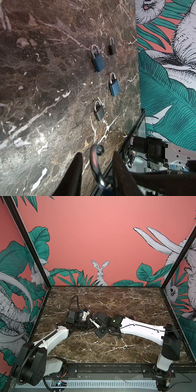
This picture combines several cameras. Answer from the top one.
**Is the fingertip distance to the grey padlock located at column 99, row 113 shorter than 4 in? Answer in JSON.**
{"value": false}

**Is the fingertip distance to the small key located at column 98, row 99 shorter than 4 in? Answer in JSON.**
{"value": false}

